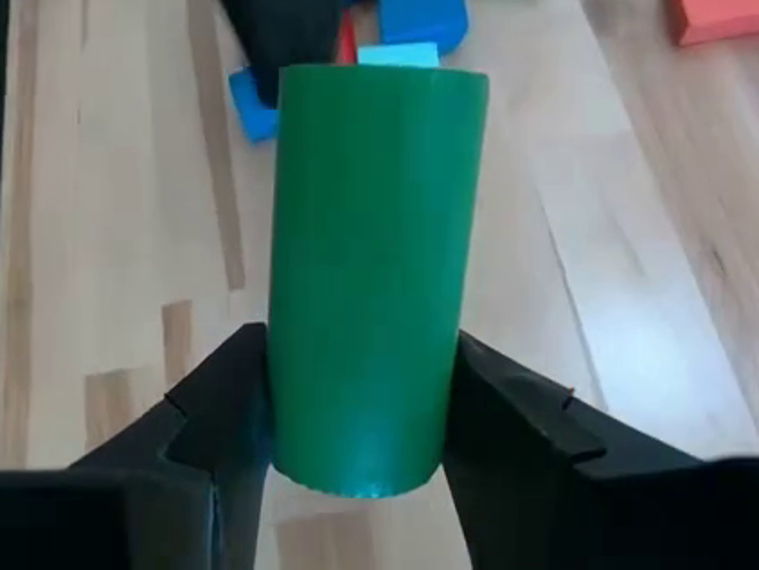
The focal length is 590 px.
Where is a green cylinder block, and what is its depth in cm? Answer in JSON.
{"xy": [367, 265], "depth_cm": 8.1}
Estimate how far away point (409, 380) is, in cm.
8.4
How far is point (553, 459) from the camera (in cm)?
6.1
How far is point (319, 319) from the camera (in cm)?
8.5
